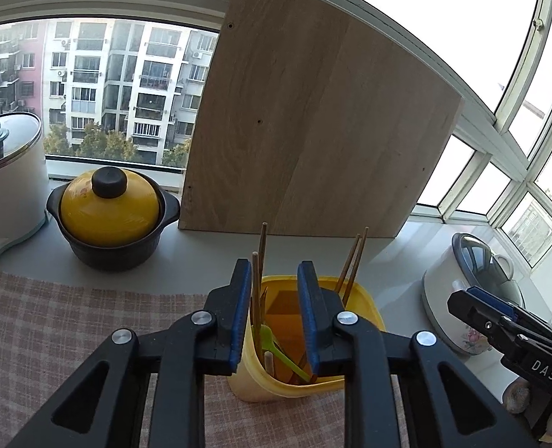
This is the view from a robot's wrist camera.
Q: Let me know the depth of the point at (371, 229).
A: 61.4 cm
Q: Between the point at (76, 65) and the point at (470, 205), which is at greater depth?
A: The point at (470, 205)
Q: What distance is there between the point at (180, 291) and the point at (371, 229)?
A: 46.0 cm
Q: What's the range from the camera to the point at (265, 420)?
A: 25.4 cm
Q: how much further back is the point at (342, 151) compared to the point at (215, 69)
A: 14.7 cm
